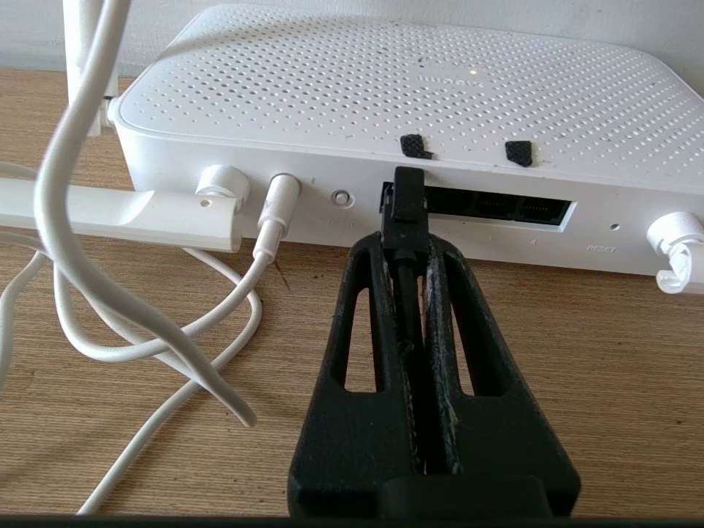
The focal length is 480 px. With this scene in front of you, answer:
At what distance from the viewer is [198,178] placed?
0.458ft

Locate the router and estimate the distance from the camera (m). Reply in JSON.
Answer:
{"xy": [451, 95], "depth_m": 0.160}

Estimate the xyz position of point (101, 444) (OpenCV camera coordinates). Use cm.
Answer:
(-6.4, 4.6, 12.2)

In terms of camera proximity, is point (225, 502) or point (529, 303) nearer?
point (225, 502)

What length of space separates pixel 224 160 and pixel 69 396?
0.251 feet

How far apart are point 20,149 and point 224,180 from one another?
125 mm

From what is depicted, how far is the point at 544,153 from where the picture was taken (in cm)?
14.1

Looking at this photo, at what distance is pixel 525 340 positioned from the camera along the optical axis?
147 mm

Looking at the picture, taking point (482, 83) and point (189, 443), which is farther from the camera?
point (482, 83)

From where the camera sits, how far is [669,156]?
144mm

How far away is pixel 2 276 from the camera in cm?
15.7

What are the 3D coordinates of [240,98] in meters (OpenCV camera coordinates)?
(-0.035, -0.051, 0.150)

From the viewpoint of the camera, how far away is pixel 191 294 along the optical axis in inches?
6.09

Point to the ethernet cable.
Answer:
[406, 213]

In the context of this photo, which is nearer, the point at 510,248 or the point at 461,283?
the point at 461,283

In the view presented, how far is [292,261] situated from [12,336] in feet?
0.277

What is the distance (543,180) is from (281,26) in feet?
0.399

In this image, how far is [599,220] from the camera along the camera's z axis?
0.142m

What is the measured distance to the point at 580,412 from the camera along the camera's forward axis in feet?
0.429
